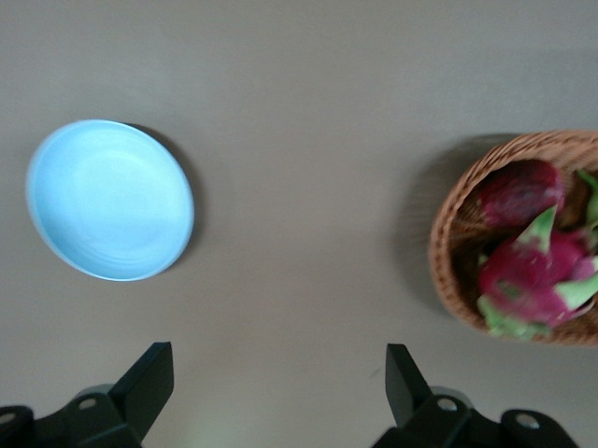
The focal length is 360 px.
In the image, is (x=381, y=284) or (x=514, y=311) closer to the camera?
(x=514, y=311)

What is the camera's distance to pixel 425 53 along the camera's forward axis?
40.2 cm

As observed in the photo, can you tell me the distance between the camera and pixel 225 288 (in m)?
0.487

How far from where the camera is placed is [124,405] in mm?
113

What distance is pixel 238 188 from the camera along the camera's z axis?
448 mm

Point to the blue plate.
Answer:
(109,199)

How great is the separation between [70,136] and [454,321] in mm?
538

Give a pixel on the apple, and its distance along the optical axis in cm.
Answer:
(518, 191), 37.0 cm

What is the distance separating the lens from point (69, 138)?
421 mm

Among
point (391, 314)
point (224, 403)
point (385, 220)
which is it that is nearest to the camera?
point (385, 220)

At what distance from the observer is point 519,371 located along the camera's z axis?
1.677 ft

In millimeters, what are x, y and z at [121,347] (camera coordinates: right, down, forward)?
(-260, 172, 517)

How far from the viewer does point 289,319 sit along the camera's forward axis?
498 millimetres

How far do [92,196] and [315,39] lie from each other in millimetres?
330

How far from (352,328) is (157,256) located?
0.907ft

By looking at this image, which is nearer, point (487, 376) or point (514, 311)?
point (514, 311)

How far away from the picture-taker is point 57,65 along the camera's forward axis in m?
0.414

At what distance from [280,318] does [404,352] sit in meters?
0.372

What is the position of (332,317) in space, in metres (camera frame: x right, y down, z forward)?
(0.041, 0.123, 0.495)
